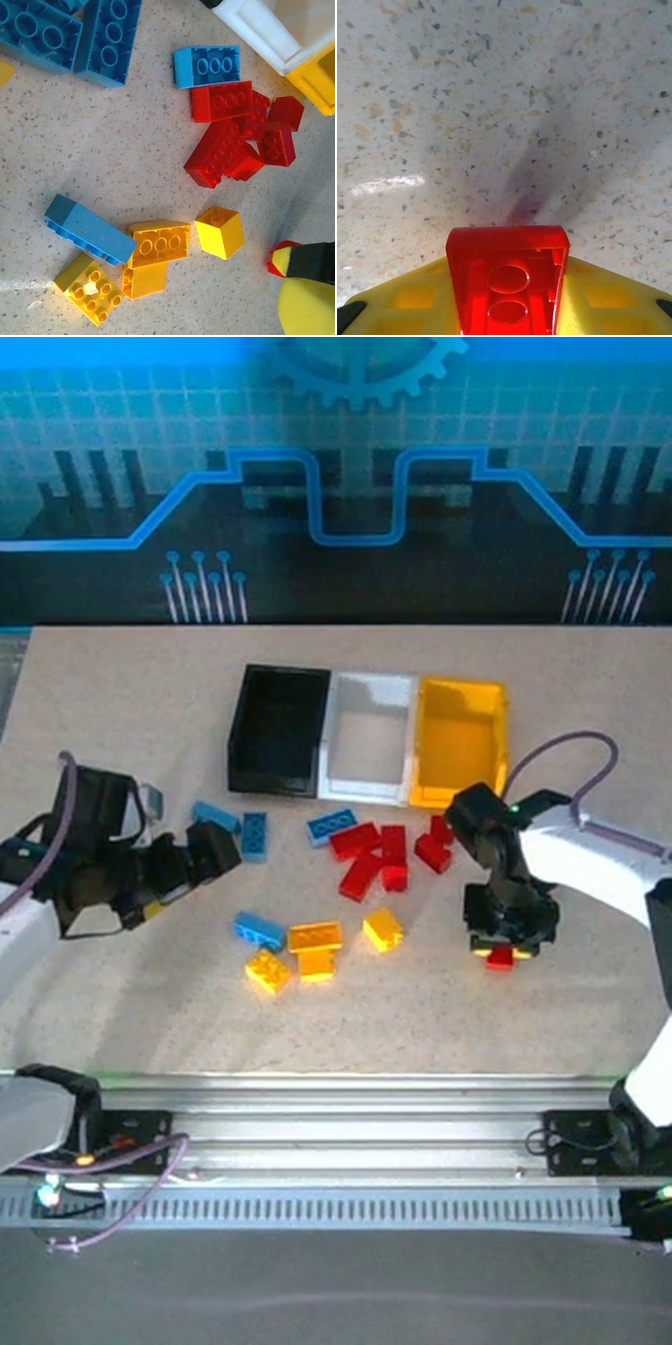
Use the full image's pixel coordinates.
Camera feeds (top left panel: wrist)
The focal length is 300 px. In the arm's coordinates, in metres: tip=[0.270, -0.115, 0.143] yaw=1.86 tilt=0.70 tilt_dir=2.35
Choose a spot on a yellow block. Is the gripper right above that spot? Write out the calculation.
Yellow block: pixel (221, 232)
Where the gripper would land: (14, 207)
Offset right in the picture ≈ 0.179 m
Offset up in the picture ≈ -0.044 m
Picture right, in the arm's axes = (cos(yaw), sin(yaw)) = (cos(1.86), sin(1.86)) = (-0.285, 0.958)
Picture up, in the arm's axes = (-sin(yaw), cos(yaw)) = (-0.958, -0.285)
Move = offset right · picture right + offset up · picture up = 0.179 · (-0.285, 0.958) + (-0.044) · (-0.958, -0.285) = (-0.009, 0.184) m
Goal = tip + move = (0.270, -0.115) + (-0.009, 0.184) = (0.261, 0.069) m
Length of the move = √((-0.009)² + 0.184²) = 0.184 m
Lined up (within 0.02 m)? 0.184 ≥ 0.02, so no
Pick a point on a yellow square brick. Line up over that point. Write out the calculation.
Yellow square brick: pixel (89, 288)
Where the gripper would land: (14, 207)
Offset right in the picture ≈ 0.044 m
Offset up in the picture ≈ -0.064 m
Picture right, in the arm's axes = (cos(yaw), sin(yaw)) = (cos(1.86), sin(1.86)) = (-0.285, 0.958)
Picture up, in the arm's axes = (-sin(yaw), cos(yaw)) = (-0.958, -0.285)
Move = offset right · picture right + offset up · picture up = 0.044 · (-0.285, 0.958) + (-0.064) · (-0.958, -0.285) = (0.049, 0.060) m
Goal = tip + move = (0.270, -0.115) + (0.049, 0.060) = (0.319, -0.055) m
Length of the move = √(0.049² + 0.060²) = 0.077 m
Lined up before the move (within 0.02 m)? 0.077 ≥ 0.02, so no
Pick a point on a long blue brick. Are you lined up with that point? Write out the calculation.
Long blue brick: pixel (89, 229)
Where the gripper would land: (14, 207)
Offset right in the picture ≈ 0.039 m
Offset up in the picture ≈ -0.015 m
Picture right, in the arm's axes = (cos(yaw), sin(yaw)) = (cos(1.86), sin(1.86)) = (-0.285, 0.958)
Picture up, in the arm's axes = (-sin(yaw), cos(yaw)) = (-0.958, -0.285)
Move = offset right · picture right + offset up · picture up = 0.039 · (-0.285, 0.958) + (-0.015) · (-0.958, -0.285) = (0.003, 0.042) m
Goal = tip + move = (0.270, -0.115) + (0.003, 0.042) = (0.273, -0.073) m
Length of the move = √(0.003² + 0.042²) = 0.042 m
Lined up (within 0.02 m)? 0.042 ≥ 0.02, so no
